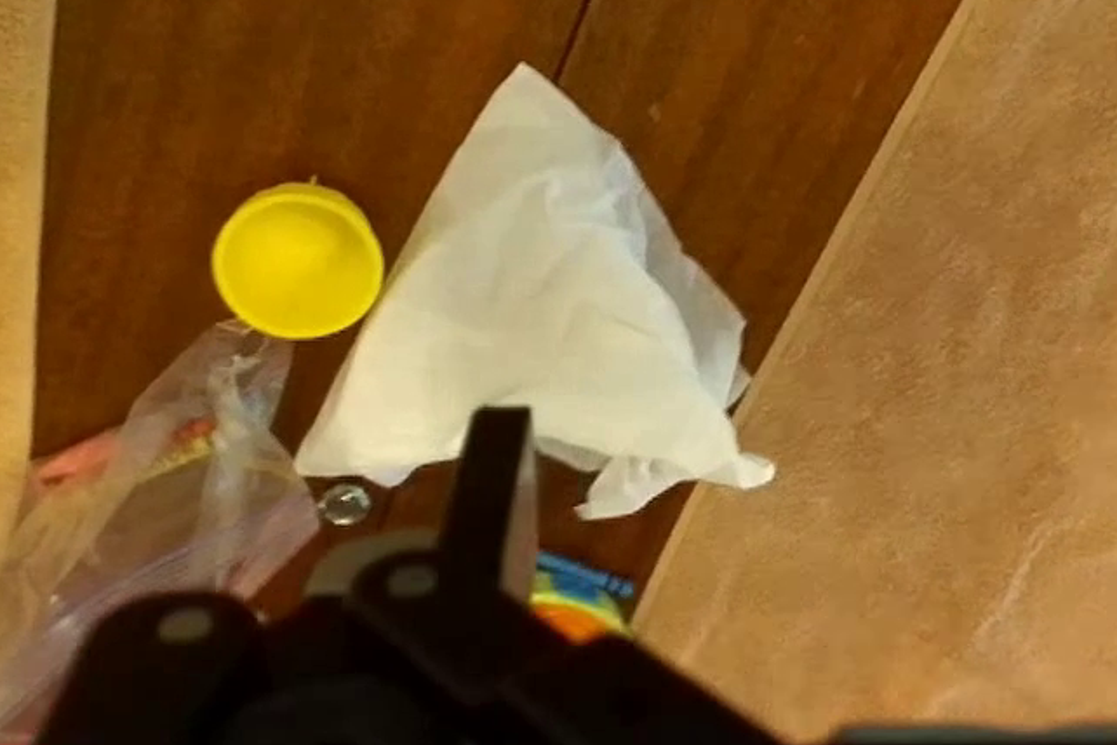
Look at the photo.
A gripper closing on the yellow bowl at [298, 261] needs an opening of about 6 cm.
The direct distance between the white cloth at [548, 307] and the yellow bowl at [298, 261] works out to 10 cm.
